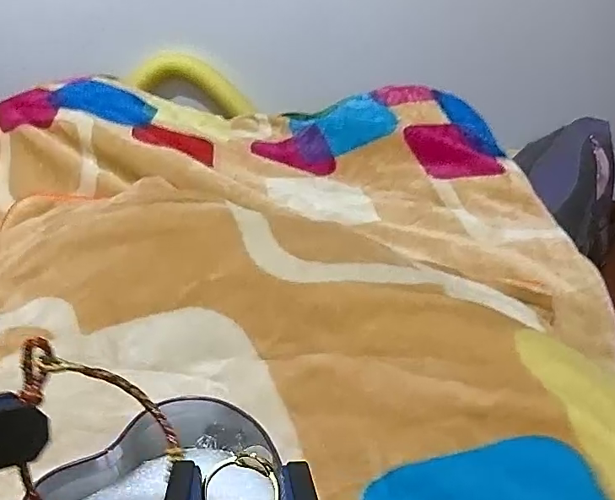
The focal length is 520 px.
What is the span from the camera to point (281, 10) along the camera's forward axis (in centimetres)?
130.9

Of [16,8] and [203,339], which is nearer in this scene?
[203,339]

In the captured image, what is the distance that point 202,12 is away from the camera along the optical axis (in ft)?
4.293

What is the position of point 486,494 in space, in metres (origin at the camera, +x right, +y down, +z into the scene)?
(0.075, 0.093, 0.183)

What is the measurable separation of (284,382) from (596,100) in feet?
5.116

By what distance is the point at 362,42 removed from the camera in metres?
1.353

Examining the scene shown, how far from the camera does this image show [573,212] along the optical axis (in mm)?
1218

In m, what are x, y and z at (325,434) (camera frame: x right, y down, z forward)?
(0.009, 0.079, 0.217)

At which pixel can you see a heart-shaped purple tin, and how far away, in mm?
[80,469], 170 mm

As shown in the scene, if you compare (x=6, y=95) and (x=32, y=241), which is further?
(x=6, y=95)

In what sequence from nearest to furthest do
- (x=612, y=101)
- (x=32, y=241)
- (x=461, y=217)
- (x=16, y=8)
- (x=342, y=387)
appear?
(x=342, y=387) → (x=32, y=241) → (x=461, y=217) → (x=16, y=8) → (x=612, y=101)

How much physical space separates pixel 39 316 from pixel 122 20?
1.277 meters

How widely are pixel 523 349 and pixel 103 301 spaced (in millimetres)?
243

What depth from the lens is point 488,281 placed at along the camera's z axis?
0.445 metres

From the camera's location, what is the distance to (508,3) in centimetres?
126.4

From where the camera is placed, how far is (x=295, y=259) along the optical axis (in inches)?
12.74

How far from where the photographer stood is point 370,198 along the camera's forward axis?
602mm

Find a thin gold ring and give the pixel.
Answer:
(242, 494)

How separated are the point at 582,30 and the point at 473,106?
1.424ft
